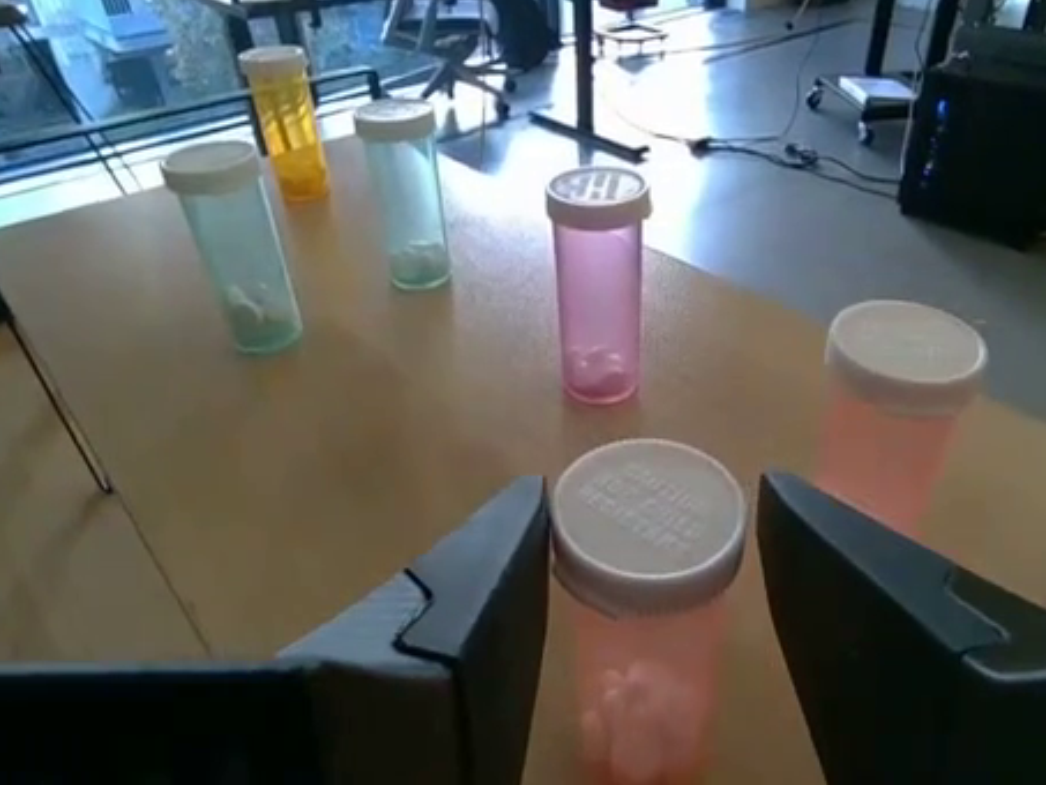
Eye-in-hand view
<question>To get to the pink medicine bottle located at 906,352, must the white cap located at 649,499 move right or left in the picture?</question>
<answer>right</answer>
<question>Does the pink medicine bottle need to move down or up in the image so that it reaches the white cap located at 649,499?</question>
<answer>down</answer>
<question>Hey, can you tell me if the white cap located at 649,499 is narrower than 4 cm?</question>
<answer>yes</answer>
